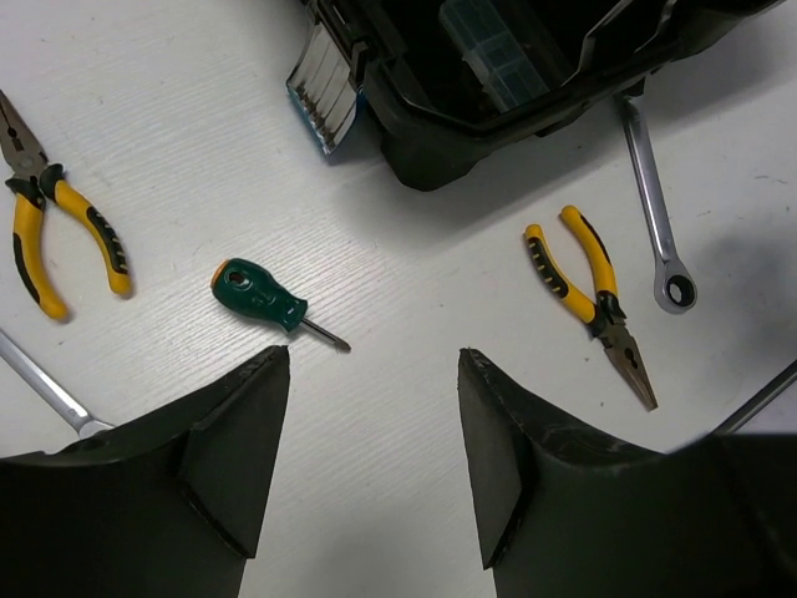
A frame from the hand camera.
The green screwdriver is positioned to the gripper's left.
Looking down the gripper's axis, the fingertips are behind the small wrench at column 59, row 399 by 0.057 meters.
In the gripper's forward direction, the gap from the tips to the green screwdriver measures 0.116 meters.
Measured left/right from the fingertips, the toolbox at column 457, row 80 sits 0.057 meters to the right.
